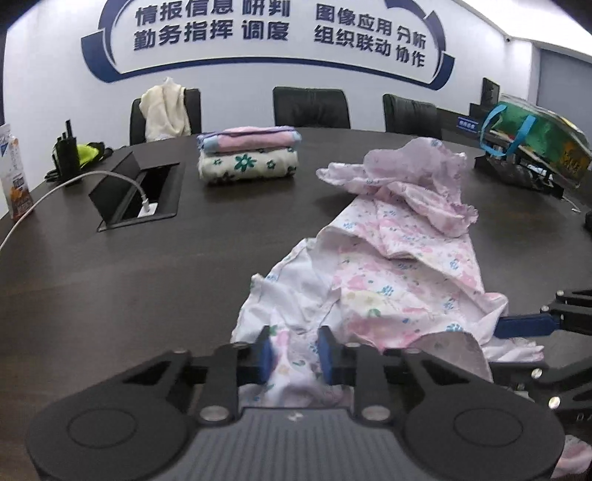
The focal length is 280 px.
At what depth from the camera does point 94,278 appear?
0.716 feet

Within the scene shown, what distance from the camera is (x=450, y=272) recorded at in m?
0.212

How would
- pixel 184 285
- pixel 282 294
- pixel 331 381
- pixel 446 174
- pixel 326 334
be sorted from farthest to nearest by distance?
pixel 446 174 → pixel 184 285 → pixel 282 294 → pixel 326 334 → pixel 331 381

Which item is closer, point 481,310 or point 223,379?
point 223,379

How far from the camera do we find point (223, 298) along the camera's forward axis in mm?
210

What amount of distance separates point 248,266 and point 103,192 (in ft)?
0.867

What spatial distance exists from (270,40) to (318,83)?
64.4 cm

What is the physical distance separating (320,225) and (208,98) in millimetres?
2365

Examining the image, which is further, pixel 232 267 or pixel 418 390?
pixel 232 267

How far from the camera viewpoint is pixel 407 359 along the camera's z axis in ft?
0.283

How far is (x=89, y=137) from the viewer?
175.0 cm

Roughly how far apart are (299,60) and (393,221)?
100.53 inches

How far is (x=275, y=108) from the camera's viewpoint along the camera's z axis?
1461 millimetres

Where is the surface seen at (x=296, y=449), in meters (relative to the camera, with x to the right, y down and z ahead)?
(0.000, 0.036, 0.046)

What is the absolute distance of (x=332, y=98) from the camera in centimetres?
148.8

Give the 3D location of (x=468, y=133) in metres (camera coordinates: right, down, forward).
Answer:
(1.846, -1.437, 2.236)

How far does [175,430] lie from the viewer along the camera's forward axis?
4.8cm

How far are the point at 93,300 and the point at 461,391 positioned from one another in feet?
0.863

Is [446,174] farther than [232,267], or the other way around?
[446,174]

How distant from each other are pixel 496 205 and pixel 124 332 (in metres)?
0.635

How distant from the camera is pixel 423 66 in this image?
2.261 metres

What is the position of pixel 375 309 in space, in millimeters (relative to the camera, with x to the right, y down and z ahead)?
(55, 29, 182)

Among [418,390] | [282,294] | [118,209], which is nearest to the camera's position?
[418,390]
